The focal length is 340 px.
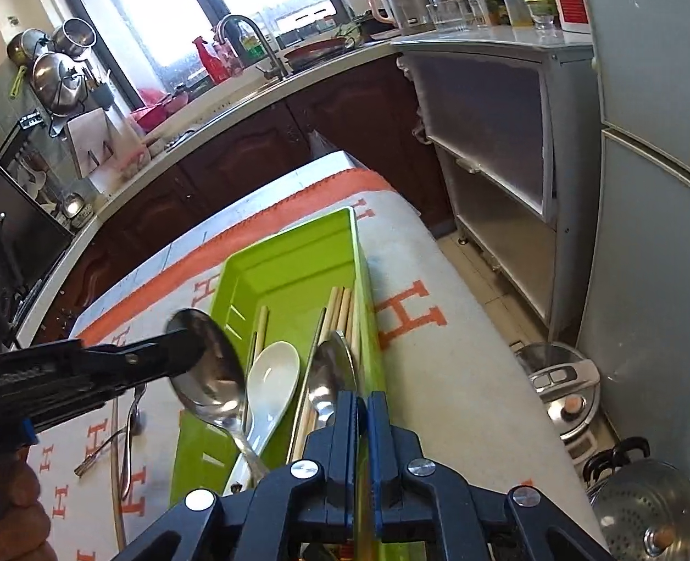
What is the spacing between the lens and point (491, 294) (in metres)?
0.99

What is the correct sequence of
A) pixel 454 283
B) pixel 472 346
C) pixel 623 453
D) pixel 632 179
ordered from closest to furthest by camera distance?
pixel 472 346 → pixel 454 283 → pixel 632 179 → pixel 623 453

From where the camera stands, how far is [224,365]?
167 mm

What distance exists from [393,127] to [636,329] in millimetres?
872

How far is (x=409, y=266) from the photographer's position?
0.25 m

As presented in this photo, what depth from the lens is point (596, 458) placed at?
398 millimetres

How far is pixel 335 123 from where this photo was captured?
3.102 feet

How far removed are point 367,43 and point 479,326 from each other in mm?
1214

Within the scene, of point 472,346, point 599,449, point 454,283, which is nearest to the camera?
point 472,346

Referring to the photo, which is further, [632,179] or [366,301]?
[632,179]

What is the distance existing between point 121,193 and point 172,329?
1031 mm

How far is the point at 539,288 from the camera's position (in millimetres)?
729

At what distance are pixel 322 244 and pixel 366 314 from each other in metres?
0.12

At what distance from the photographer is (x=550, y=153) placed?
44.3 centimetres

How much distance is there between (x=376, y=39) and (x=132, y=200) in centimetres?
103.2

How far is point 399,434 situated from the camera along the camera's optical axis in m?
0.09

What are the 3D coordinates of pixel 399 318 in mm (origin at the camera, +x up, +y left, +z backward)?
(-25, -36, -219)

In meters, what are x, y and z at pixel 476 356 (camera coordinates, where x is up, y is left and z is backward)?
(-0.042, -0.075, -0.180)

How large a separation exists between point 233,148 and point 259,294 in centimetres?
79.7

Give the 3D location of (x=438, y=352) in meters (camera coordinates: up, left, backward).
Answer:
(-0.042, -0.055, -0.190)

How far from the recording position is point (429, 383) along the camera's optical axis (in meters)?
0.18

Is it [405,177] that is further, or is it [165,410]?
[405,177]

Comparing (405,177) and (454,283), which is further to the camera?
(405,177)
